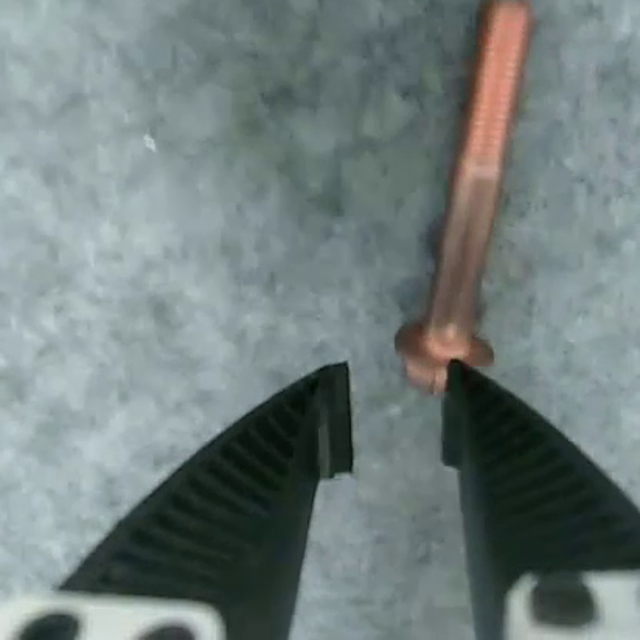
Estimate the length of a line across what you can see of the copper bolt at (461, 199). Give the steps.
True size: about 7.5 cm
Opposite edges: (439, 389), (485, 2)
Apparent size = sqrt((485 - 439)^2 + (389 - 2)^2) = 390 px
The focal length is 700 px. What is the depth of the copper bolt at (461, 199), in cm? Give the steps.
Depth = focal length * true size / apparent size = 700 * 7.5 / 390 = 13.5 cm
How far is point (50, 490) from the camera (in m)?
0.170
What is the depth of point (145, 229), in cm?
14.4
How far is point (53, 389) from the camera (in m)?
0.158
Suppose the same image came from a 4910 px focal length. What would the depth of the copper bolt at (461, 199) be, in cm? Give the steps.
Depth = focal length * true size / apparent size = 4910 * 7.5 / 390 = 94.4 cm
